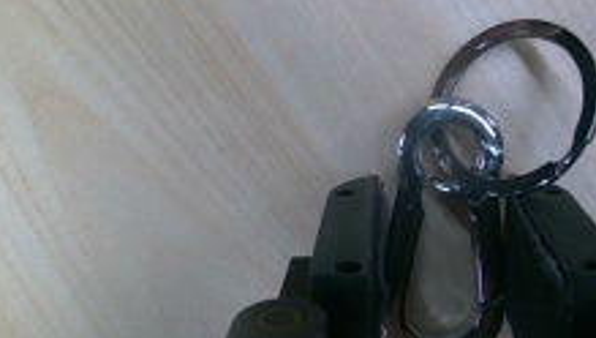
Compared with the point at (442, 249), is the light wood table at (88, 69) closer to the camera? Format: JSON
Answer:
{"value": false}
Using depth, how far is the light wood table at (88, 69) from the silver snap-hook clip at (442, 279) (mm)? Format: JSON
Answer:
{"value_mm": 75}
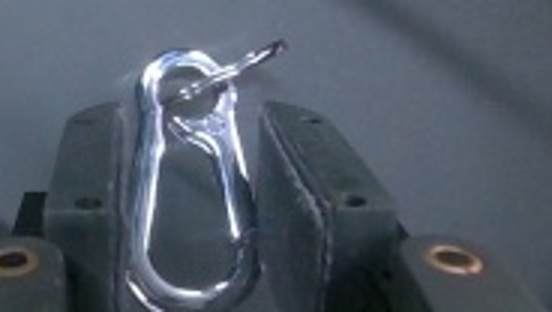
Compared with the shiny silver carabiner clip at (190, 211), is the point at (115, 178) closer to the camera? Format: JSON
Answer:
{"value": true}
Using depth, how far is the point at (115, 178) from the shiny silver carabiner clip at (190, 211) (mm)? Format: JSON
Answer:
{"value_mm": 59}
